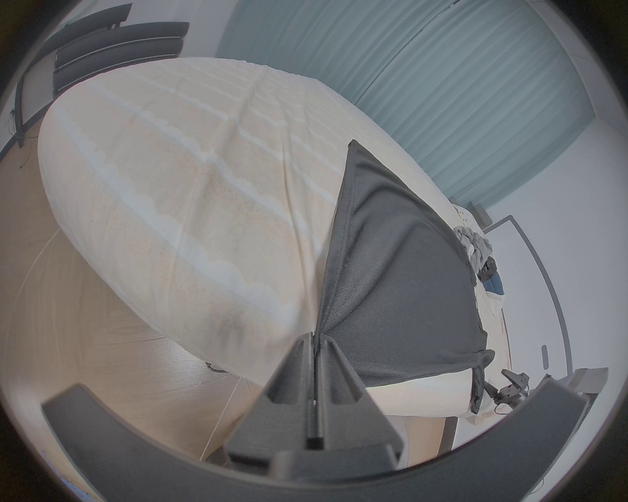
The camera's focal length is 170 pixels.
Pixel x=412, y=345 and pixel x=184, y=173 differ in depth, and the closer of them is pixel x=184, y=173.
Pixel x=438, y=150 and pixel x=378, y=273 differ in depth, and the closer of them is pixel x=378, y=273.
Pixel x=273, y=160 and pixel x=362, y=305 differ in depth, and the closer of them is pixel x=362, y=305.
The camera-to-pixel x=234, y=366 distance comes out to 10.4 centimetres.
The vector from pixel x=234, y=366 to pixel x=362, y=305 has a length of 11.9 centimetres.
